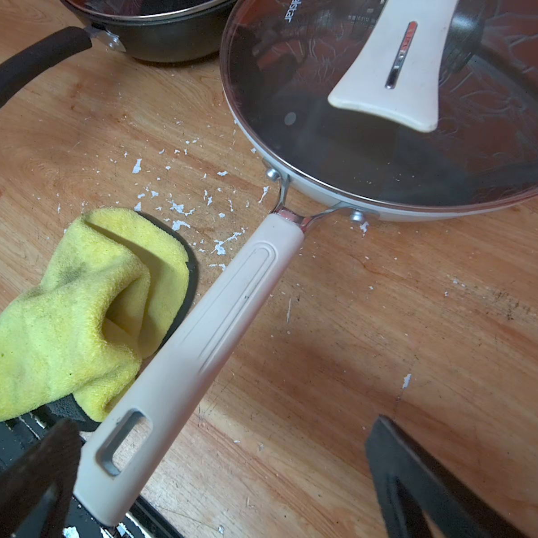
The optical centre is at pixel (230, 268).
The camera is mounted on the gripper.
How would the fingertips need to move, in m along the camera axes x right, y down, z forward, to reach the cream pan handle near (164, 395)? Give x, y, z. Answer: -0.030, 0.009, 0.049
